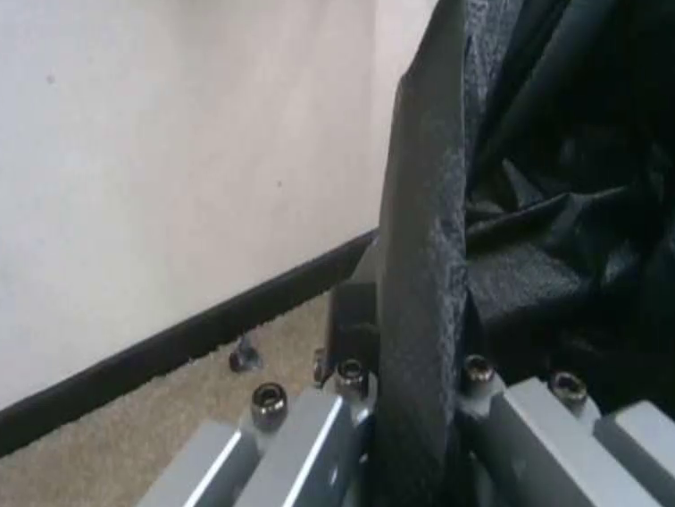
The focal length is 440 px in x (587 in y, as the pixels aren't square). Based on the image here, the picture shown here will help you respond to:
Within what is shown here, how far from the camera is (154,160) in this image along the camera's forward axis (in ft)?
1.564

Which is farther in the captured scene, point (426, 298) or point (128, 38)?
point (128, 38)

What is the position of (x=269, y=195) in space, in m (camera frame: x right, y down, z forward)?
(-0.087, -0.056, 0.563)

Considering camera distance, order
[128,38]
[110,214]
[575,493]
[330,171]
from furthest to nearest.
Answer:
[330,171] → [110,214] → [128,38] → [575,493]

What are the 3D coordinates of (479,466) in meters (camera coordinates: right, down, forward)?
(0.032, 0.036, 0.098)

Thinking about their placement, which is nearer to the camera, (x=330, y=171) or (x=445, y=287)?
(x=445, y=287)

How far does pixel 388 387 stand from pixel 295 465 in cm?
3.0

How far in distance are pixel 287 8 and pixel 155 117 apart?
16.1 cm

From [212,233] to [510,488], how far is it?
1.666ft

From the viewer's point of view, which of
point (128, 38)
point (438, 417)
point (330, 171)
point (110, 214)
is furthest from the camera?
point (330, 171)

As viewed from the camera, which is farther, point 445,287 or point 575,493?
point 445,287

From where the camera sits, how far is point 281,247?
24.18 inches

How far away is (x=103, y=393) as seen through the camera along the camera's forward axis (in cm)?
58.9

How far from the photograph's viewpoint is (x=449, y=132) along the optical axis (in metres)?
0.110

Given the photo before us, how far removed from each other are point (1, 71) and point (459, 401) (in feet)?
1.466

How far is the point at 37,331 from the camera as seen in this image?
519 mm

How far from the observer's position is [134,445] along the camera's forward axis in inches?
22.16

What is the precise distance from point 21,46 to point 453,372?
43.4 cm

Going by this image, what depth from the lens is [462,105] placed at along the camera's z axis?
110mm

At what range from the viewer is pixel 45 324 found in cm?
51.9

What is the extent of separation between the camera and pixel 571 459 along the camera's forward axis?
0.073 m

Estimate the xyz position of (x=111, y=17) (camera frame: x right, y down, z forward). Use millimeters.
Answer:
(-203, -159, 393)

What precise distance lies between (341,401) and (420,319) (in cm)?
2.5
